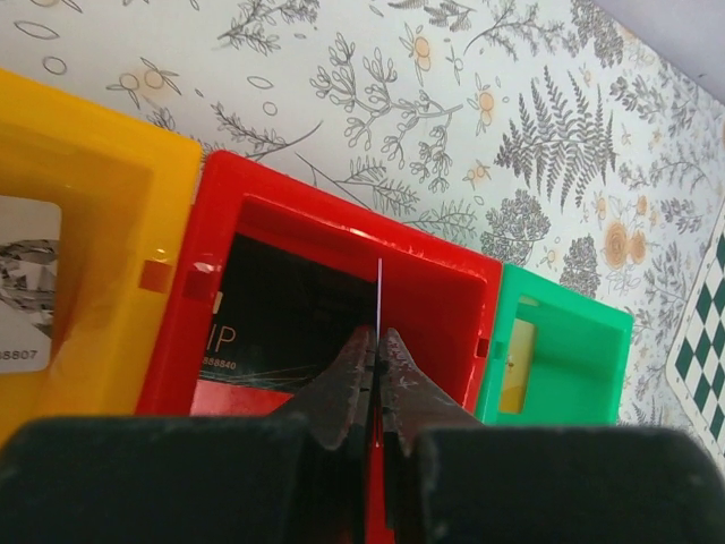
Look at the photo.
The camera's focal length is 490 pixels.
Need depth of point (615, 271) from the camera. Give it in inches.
I'd say 15.9 inches.

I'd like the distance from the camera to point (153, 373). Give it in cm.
About 11.7 centimeters from the camera.

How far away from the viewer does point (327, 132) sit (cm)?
It's 23.2 centimeters away.

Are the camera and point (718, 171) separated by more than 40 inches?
no

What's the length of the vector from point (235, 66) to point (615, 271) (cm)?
Roughly 34.5 centimeters in a straight line.

